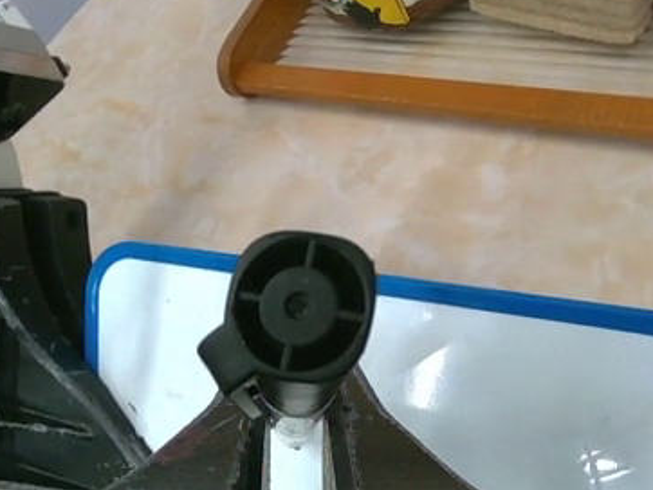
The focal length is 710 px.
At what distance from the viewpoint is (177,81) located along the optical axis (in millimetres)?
535

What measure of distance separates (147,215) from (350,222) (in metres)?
0.15

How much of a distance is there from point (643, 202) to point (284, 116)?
0.23 metres

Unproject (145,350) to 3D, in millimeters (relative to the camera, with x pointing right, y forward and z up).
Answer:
(-62, 239, -36)

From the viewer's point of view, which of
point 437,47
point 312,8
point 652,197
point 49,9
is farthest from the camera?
point 49,9

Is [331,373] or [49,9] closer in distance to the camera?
[331,373]

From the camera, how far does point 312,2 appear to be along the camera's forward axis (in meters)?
0.50

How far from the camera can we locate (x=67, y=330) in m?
0.26

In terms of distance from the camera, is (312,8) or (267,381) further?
(312,8)

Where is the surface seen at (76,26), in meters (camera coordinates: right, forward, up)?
(-0.224, 0.636, 0.197)

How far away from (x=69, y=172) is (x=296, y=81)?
19.7 cm

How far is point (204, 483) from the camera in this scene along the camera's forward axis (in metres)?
0.08

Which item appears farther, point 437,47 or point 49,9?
point 49,9

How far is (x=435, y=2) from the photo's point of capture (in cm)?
42.7

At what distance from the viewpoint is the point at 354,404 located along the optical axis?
0.376 ft

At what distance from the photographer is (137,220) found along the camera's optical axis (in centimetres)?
47.2

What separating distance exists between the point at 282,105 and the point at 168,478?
412 mm

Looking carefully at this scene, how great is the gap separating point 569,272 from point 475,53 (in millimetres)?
151

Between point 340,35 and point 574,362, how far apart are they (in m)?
0.35

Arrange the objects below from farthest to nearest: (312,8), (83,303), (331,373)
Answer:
(312,8) > (83,303) > (331,373)

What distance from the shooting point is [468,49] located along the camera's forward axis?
0.42 m

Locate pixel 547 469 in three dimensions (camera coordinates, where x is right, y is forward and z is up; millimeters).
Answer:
(56, 178, -57)

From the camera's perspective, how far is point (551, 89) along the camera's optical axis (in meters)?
0.37
